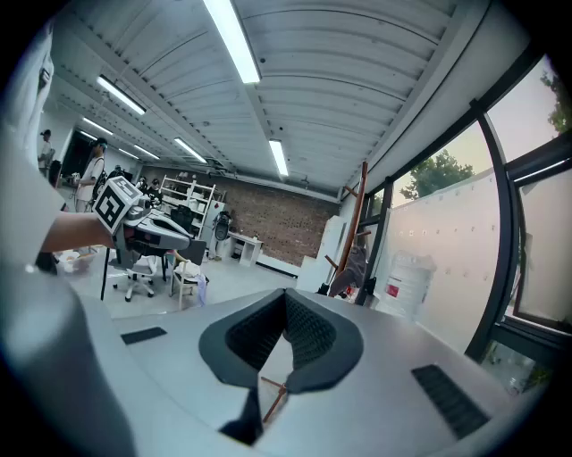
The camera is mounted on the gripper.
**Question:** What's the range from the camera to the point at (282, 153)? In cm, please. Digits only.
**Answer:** 226.6

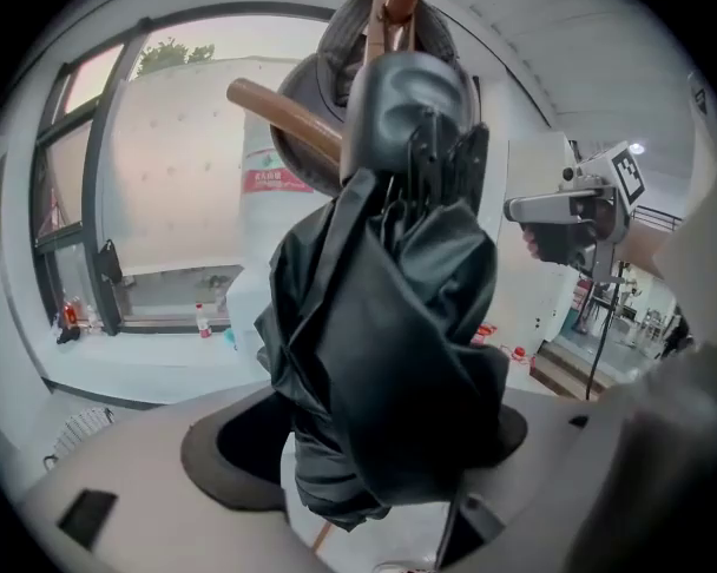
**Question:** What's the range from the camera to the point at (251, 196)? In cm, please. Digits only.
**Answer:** 35.6

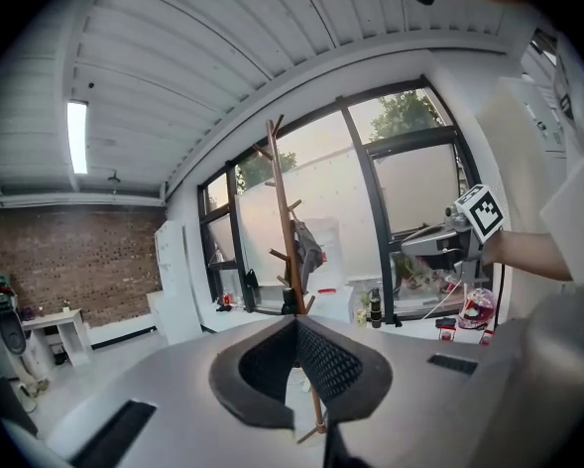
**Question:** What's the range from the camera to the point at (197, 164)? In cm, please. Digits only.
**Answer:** 206.2

